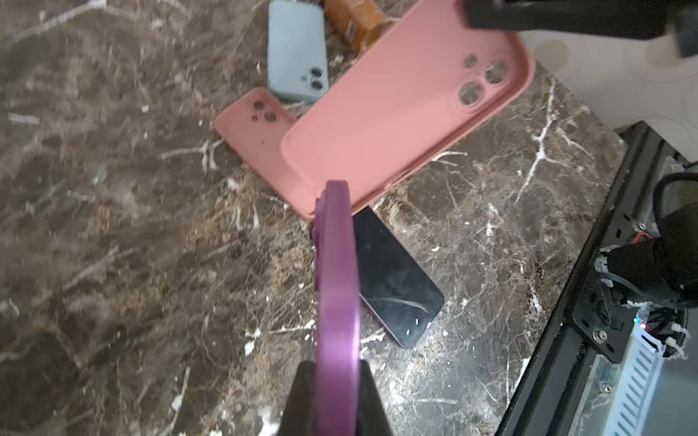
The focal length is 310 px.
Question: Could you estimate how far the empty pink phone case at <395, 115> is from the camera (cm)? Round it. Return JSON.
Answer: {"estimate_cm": 20}

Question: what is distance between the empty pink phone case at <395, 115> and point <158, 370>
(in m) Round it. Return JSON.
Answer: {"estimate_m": 0.26}

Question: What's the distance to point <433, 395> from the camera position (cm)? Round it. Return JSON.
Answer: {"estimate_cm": 31}

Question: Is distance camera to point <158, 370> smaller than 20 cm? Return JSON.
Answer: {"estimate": false}

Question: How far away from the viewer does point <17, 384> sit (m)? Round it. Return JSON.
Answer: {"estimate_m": 0.22}

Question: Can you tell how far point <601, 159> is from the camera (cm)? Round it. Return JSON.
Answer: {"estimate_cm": 50}

